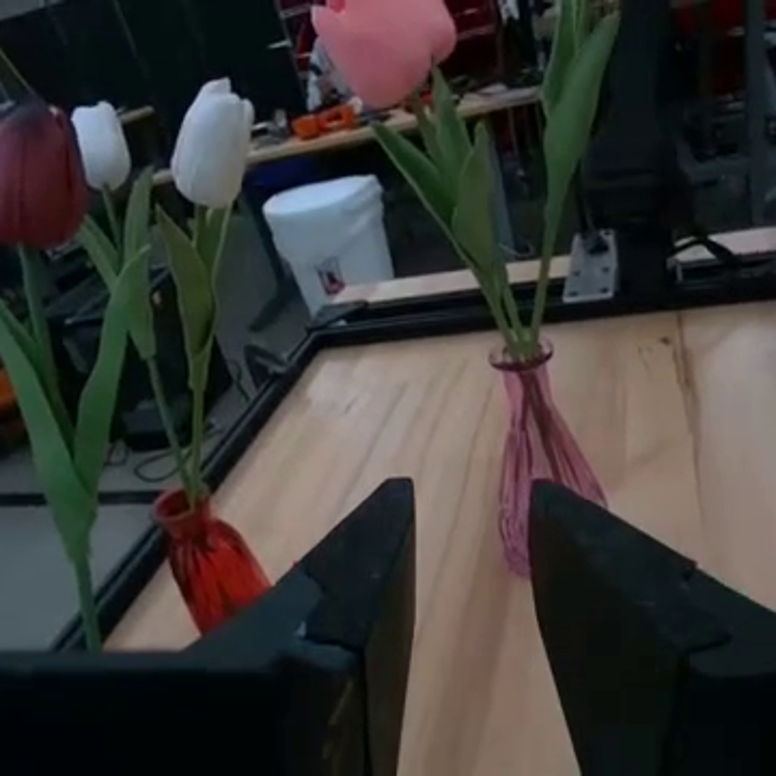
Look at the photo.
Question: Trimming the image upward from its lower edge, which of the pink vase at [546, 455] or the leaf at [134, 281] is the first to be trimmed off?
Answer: The pink vase.

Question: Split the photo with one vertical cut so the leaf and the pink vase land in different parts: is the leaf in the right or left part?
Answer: Left.

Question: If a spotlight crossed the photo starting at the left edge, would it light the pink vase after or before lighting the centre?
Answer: After.

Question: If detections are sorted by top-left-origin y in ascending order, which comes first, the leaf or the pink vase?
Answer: The leaf.

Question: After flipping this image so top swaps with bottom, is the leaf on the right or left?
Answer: Left.

